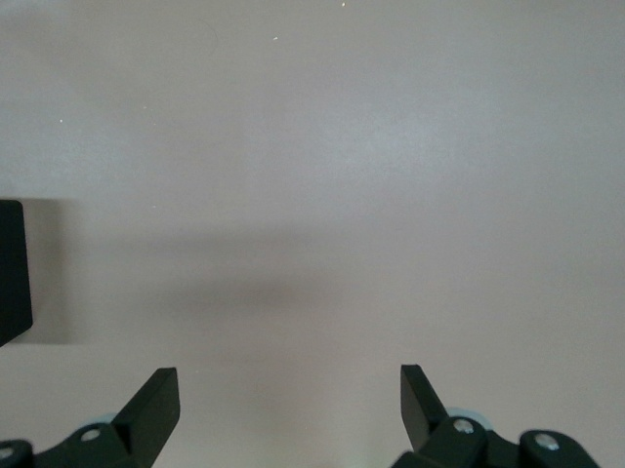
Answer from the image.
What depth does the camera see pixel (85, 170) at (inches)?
24.0 in
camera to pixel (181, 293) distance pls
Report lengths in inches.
25.0 in
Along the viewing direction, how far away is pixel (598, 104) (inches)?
22.3 in
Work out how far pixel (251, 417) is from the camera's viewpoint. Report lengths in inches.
26.2 in
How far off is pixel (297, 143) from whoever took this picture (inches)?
23.3 in
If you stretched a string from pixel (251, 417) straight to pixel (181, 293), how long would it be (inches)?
10.0 in
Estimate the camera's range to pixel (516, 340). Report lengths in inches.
24.6 in
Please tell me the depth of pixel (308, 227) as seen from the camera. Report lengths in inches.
24.1 in
